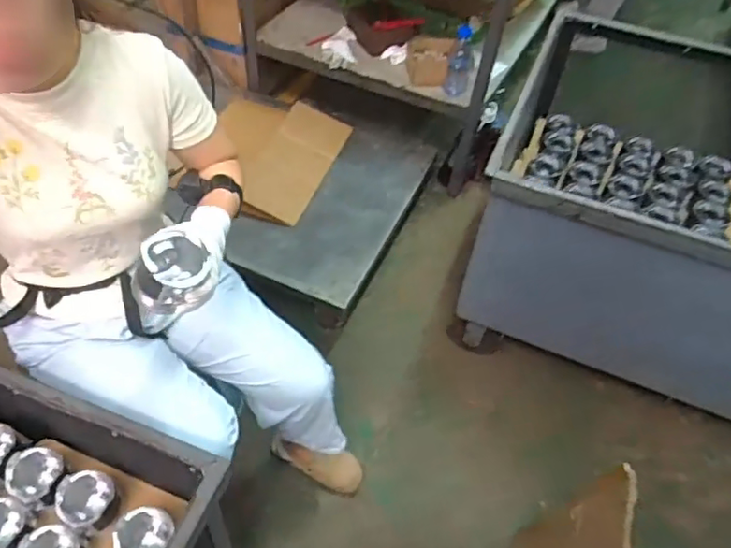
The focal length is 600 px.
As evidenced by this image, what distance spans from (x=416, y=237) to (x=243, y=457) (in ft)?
2.900

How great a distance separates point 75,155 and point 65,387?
0.428m

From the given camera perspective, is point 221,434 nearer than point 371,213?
Yes

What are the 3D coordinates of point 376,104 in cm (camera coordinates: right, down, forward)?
(4.3, -72.9, 256.2)

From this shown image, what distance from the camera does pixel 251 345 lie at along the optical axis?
1136 mm

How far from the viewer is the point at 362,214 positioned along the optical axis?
1726mm

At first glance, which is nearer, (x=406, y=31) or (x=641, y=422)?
(x=641, y=422)

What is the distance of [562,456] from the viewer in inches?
70.26

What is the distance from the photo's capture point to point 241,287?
1.170m

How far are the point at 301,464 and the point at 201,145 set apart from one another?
856mm

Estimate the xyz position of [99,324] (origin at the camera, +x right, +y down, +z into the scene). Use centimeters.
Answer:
(-44.0, 8.3, 96.4)

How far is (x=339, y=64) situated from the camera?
1922 mm

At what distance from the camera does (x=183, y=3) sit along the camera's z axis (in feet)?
6.342

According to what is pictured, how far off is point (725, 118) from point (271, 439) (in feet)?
6.255

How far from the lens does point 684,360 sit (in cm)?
155.8

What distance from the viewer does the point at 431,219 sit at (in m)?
1.985

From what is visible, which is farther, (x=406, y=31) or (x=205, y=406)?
(x=406, y=31)

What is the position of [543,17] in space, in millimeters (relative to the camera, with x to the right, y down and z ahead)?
(631, -919, 2170)

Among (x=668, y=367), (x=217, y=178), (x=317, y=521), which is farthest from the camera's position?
(x=668, y=367)

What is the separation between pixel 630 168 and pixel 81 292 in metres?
1.353

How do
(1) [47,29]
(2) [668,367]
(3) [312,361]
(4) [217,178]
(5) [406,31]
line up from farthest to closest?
(5) [406,31] > (2) [668,367] > (3) [312,361] > (4) [217,178] > (1) [47,29]

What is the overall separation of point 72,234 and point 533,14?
1.882 m

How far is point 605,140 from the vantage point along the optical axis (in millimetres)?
1639
